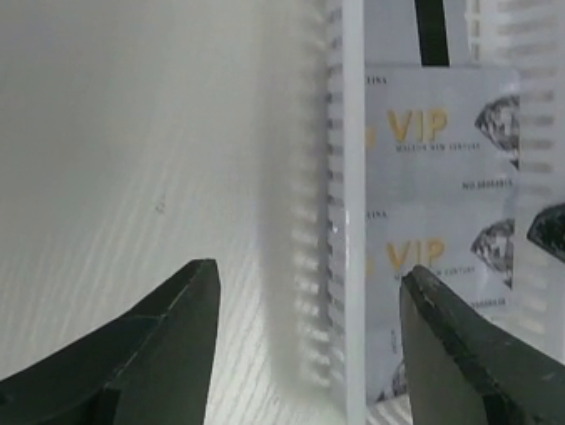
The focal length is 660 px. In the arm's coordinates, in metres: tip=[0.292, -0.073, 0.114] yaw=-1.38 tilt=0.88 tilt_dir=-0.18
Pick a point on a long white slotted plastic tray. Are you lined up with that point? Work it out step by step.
Long white slotted plastic tray: pixel (353, 0)
Going straight down, the gripper lands at: (202, 236)
Error right in the image: about 0.039 m
Error up in the image: about 0.078 m
Image right, in the arm's axes = (cos(yaw), sin(yaw)) = (cos(-1.38), sin(-1.38)) = (0.190, -0.982)
Image up, in the arm's axes = (-sin(yaw), cos(yaw)) = (0.982, 0.190)
Move = error right * image right + error up * image up = 0.039 * (0.190, -0.982) + 0.078 * (0.982, 0.190) = (0.084, -0.023) m
Target = tip + move = (0.292, -0.073) + (0.084, -0.023) = (0.376, -0.096) m
Length of the move = sqrt(0.084^2 + (-0.023)^2) = 0.087 m
Lined up (within 0.02 m)? 0.087 >= 0.02, so no
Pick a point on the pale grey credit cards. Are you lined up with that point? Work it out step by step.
Pale grey credit cards: pixel (438, 133)
Going straight down, the gripper lands at: (202, 236)
Error right in the image: about 0.095 m
Error up in the image: about 0.038 m
Image right, in the arm's axes = (cos(yaw), sin(yaw)) = (cos(-1.38), sin(-1.38)) = (0.190, -0.982)
Image up, in the arm's axes = (-sin(yaw), cos(yaw)) = (0.982, 0.190)
Move = error right * image right + error up * image up = 0.095 * (0.190, -0.982) + 0.038 * (0.982, 0.190) = (0.055, -0.086) m
Target = tip + move = (0.292, -0.073) + (0.055, -0.086) = (0.347, -0.159) m
Length of the move = sqrt(0.055^2 + (-0.086)^2) = 0.102 m
Lined up (within 0.02 m)? 0.102 >= 0.02, so no
